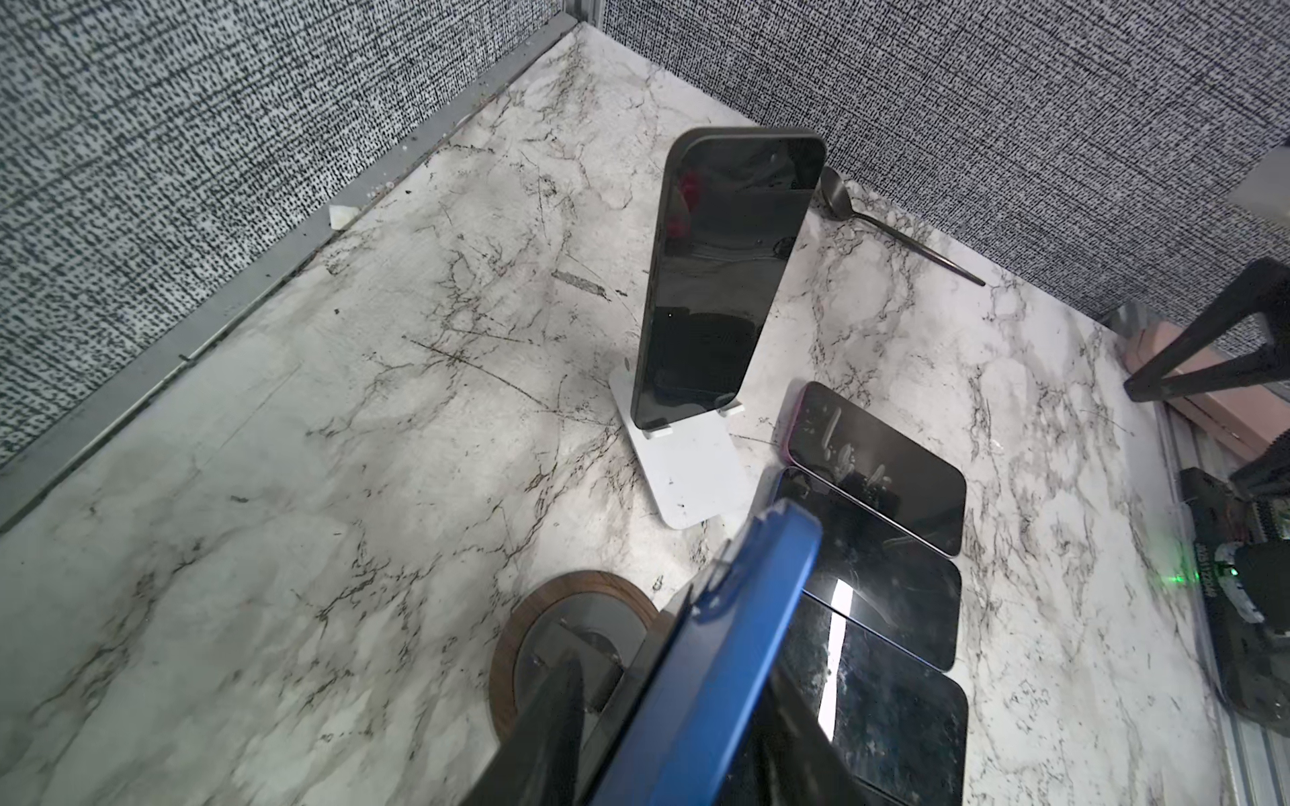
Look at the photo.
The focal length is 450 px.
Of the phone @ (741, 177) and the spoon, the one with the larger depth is the spoon.
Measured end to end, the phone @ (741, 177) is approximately 14.3 centimetres.
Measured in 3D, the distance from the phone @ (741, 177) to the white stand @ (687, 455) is 16.6 centimetres.
